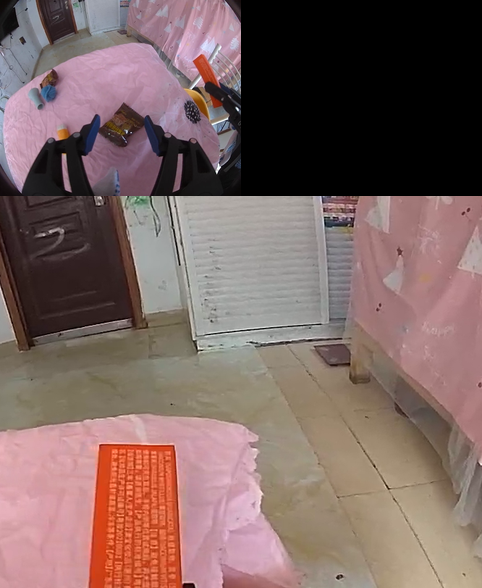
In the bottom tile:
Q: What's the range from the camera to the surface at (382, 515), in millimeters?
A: 1301 millimeters
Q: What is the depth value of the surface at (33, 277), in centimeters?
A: 270.0 centimeters
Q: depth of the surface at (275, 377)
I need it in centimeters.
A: 216.0 centimeters
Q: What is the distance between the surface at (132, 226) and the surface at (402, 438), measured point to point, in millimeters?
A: 2058 millimeters
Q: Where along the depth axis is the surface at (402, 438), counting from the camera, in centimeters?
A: 165.6 centimeters
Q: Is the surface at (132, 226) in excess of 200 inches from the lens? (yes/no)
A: no
